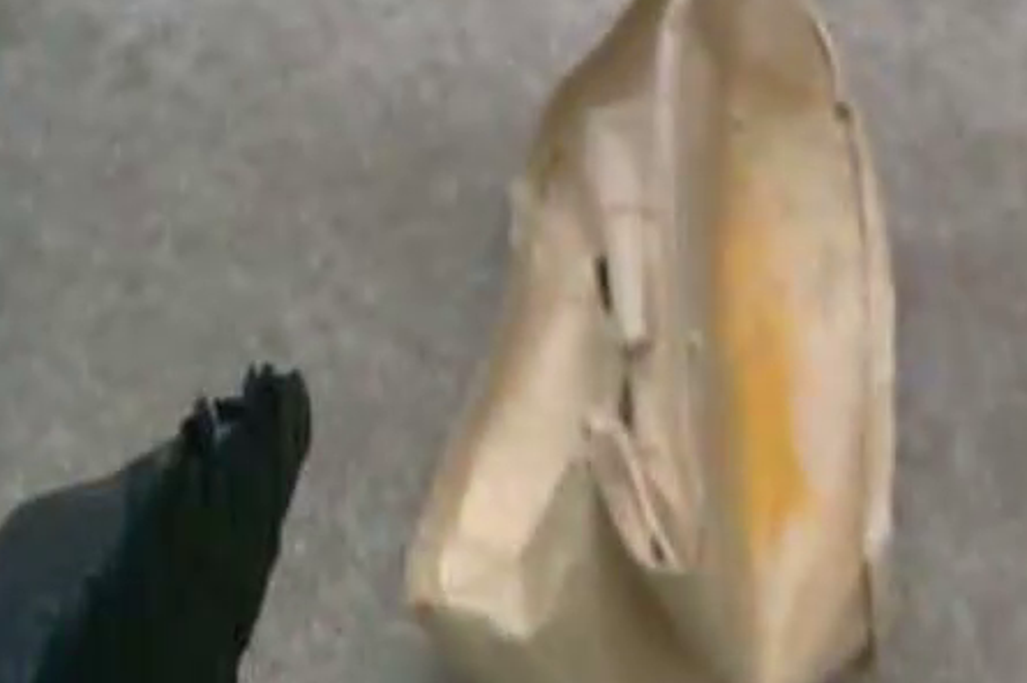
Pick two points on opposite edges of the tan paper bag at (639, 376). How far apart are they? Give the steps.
True span ≈ 9.5 cm
Opposite edges: (498, 337), (896, 448)
Span in the image = √((896 − 498)² + (448 − 337)²) = 413 px
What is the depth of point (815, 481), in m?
0.224
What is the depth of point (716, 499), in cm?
22.0
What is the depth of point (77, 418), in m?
0.269
